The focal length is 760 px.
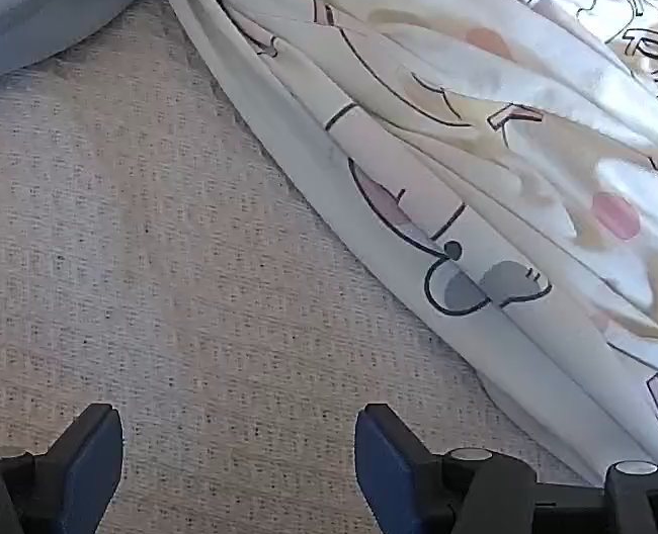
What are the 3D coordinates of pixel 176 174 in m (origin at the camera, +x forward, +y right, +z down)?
(0.230, -0.047, -0.029)

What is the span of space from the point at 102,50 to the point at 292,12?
6.6 centimetres

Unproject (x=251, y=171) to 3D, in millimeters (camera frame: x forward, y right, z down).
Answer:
(239, -25, -30)

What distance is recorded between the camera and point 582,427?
226mm

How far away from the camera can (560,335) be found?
0.726 feet

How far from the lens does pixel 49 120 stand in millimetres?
223

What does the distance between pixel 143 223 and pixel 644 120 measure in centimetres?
20.7

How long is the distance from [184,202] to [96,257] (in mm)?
33

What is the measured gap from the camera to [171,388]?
20.5 centimetres

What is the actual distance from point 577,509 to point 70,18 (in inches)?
8.25

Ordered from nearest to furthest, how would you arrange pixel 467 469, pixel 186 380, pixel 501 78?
pixel 467 469
pixel 186 380
pixel 501 78

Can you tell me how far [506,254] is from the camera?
0.223 meters

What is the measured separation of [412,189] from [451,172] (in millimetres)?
19

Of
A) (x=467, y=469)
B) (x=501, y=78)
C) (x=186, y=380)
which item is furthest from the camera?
(x=501, y=78)

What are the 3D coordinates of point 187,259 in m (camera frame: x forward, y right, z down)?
(0.221, -0.042, -0.002)

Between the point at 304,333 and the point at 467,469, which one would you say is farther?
the point at 304,333

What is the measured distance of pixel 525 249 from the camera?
23.1 centimetres

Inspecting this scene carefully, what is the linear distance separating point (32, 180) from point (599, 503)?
0.597ft

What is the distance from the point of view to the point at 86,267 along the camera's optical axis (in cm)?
20.9

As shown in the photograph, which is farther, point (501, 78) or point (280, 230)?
point (501, 78)

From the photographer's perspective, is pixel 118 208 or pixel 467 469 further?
pixel 118 208

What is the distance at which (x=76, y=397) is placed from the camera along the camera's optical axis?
19.5 centimetres

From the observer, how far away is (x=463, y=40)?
27.8 cm
